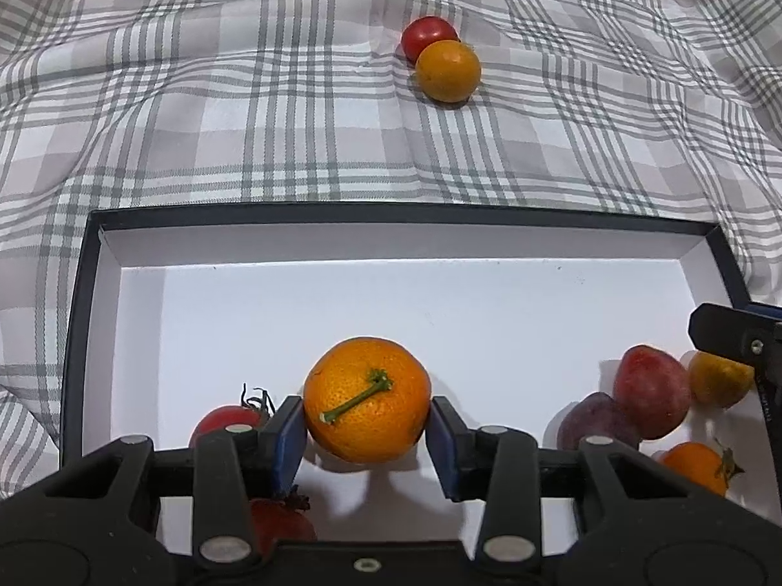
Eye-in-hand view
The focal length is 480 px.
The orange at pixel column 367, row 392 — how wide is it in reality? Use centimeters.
3.9 centimeters
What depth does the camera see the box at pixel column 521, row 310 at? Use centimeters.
23.0 centimeters
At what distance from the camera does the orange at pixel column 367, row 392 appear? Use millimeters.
139 millimeters
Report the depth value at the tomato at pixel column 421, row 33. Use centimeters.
27.3 centimeters
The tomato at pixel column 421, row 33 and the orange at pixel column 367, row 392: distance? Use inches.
9.4 inches
